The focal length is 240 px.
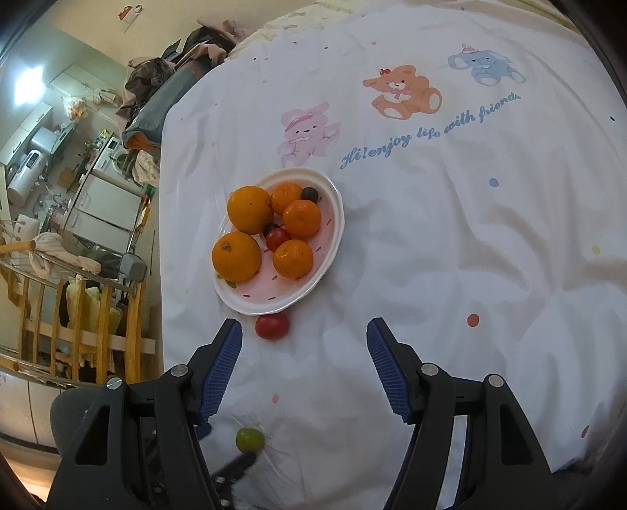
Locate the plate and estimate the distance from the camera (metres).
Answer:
[251, 302], 0.274 metres

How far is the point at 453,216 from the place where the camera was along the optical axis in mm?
192

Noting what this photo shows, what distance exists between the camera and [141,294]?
4.114 ft

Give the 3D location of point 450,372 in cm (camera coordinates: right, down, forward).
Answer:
(11.4, 8.6, 14.8)

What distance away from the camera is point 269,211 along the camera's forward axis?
30.0 cm

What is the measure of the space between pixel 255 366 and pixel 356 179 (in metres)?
0.24

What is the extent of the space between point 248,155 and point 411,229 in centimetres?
31.1

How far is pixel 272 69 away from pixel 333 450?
69.6 cm

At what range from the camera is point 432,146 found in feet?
0.73

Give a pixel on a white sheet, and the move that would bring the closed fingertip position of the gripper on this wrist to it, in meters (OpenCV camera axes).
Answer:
[392,243], offset (0.082, -0.053, 0.088)

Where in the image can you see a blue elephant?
(486, 65)

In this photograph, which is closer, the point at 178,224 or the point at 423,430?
the point at 423,430

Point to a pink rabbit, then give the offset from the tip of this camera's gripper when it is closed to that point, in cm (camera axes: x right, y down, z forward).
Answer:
(308, 132), offset (0.5, -23.9, 21.2)

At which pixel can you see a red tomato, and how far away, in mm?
(271, 326), 245 mm

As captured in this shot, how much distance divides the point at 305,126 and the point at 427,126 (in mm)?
197

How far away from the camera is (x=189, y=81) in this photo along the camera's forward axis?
1.949ft

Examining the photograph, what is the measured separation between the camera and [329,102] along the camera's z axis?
13.23 inches

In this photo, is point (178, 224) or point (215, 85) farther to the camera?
point (215, 85)

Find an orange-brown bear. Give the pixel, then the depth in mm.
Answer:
(404, 92), 261 mm

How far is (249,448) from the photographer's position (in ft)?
0.63

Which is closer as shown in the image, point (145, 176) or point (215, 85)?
point (215, 85)

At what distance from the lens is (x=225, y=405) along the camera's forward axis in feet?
0.81

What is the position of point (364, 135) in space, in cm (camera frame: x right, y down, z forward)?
(7.8, -16.3, 27.5)
